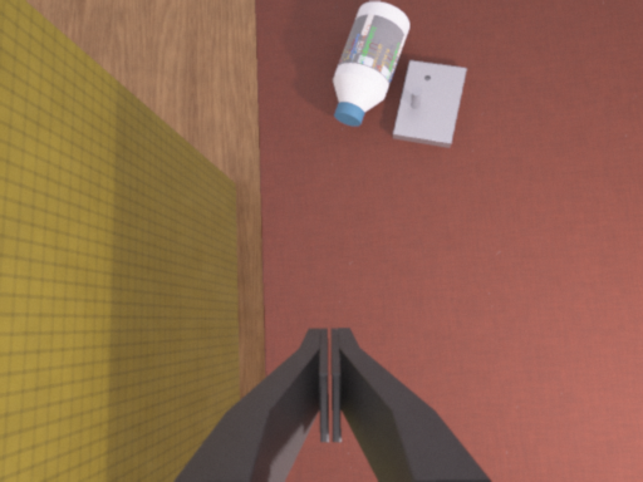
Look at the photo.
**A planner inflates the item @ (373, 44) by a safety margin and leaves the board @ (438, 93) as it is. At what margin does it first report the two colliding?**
approximately 0.014 m

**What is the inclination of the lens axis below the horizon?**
approximately 77°

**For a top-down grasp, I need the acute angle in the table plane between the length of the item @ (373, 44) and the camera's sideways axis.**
approximately 70°

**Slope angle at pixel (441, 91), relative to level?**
approximately 0°

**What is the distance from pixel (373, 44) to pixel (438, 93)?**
approximately 0.089 m

